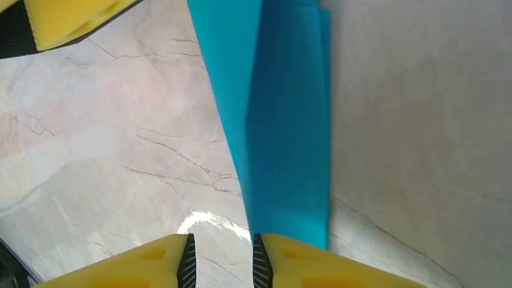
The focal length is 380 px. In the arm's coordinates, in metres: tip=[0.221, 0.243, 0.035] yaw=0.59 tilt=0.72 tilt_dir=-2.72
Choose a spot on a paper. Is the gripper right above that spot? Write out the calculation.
Paper: pixel (285, 137)
Going straight down, the gripper lands at: (280, 207)
Offset right in the picture ≈ 0.001 m
Offset up in the picture ≈ 0.022 m
Picture right, in the arm's axes = (cos(yaw), sin(yaw)) = (cos(0.59), sin(0.59)) = (0.831, 0.556)
Picture up, in the arm's axes = (-sin(yaw), cos(yaw)) = (-0.556, 0.831)
Move = offset right × picture right + offset up × picture up = 0.001 × (0.831, 0.556) + 0.022 × (-0.556, 0.831) = (-0.011, 0.019) m
New position = tip + move = (0.221, 0.243) + (-0.011, 0.019) = (0.210, 0.262) m
Distance to move = √((-0.011)² + 0.019²) = 0.022 m
Lined up (within 0.02 m)? 0.022 ≥ 0.02, so no
